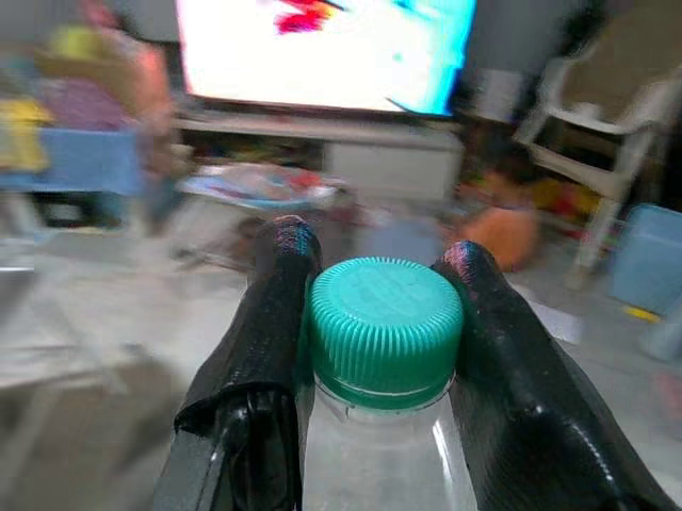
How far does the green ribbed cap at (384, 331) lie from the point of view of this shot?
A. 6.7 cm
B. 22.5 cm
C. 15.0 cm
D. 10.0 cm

A

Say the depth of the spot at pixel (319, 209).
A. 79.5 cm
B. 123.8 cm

B

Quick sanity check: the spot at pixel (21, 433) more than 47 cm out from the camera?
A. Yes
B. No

A

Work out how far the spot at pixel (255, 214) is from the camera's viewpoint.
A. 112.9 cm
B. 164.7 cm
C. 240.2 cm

A

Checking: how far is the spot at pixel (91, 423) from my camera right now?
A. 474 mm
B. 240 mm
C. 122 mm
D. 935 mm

D

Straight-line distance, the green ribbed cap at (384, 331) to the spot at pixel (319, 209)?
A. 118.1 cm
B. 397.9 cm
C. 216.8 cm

A

